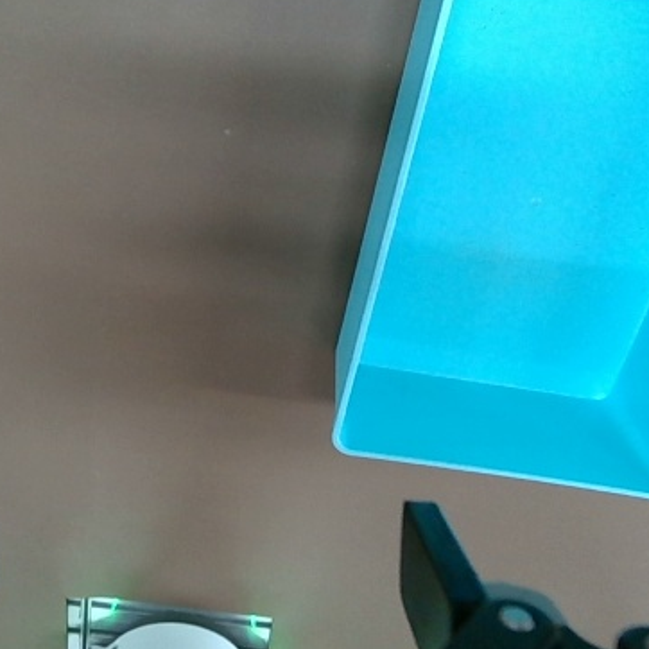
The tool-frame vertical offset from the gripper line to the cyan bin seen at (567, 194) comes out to 7.2cm up.
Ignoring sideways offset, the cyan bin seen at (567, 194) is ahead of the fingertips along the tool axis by 32.2cm.
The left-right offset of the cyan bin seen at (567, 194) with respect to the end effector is 23.3cm right.
